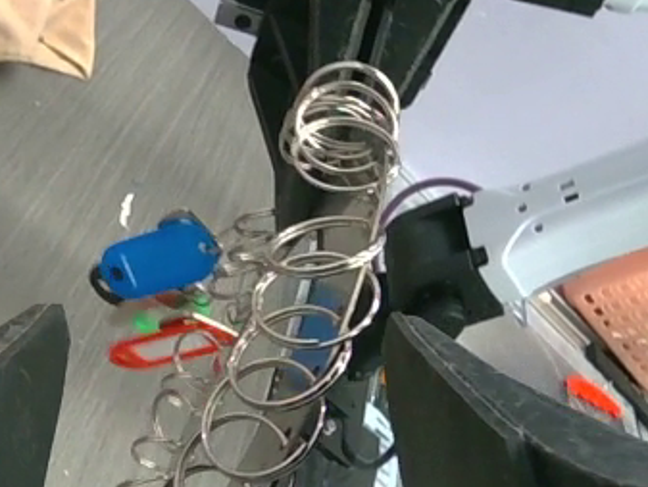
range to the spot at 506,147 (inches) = 32.5
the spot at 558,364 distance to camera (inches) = 35.8
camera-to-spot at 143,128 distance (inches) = 22.0
